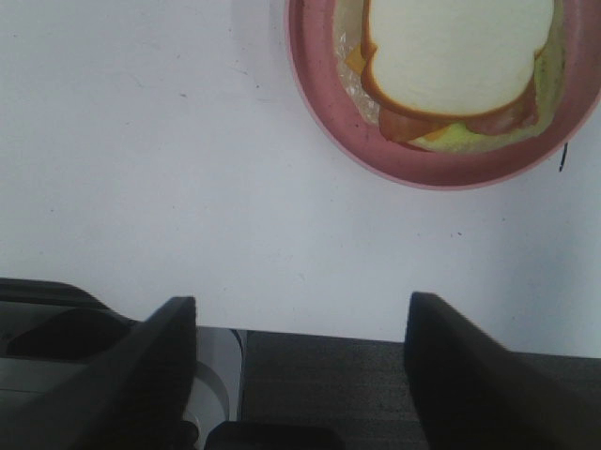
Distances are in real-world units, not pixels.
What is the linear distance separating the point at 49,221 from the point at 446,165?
278mm

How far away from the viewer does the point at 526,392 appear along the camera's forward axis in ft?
0.245

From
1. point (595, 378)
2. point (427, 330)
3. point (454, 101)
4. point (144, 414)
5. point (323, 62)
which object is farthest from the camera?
point (595, 378)

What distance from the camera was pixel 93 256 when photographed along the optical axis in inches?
13.15

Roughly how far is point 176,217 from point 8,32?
0.542 ft

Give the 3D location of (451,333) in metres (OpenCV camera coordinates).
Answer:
(0.030, 0.025, 0.095)

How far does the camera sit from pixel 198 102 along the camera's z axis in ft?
1.067

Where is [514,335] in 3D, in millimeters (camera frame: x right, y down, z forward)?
(156, 93, 347)

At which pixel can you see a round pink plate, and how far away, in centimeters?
(324, 112), 31.0 centimeters

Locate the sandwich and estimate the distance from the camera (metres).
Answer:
(460,66), 0.270 metres

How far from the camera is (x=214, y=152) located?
1.079 feet

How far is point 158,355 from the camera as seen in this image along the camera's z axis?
91 mm

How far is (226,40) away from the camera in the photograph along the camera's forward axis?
0.321 metres

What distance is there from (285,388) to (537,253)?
92.7cm

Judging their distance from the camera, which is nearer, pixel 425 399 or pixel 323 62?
pixel 425 399

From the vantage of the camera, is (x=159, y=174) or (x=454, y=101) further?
(x=159, y=174)

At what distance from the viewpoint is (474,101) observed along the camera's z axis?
0.273m

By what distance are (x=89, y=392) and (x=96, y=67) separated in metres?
0.296

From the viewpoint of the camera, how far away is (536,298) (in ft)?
1.131
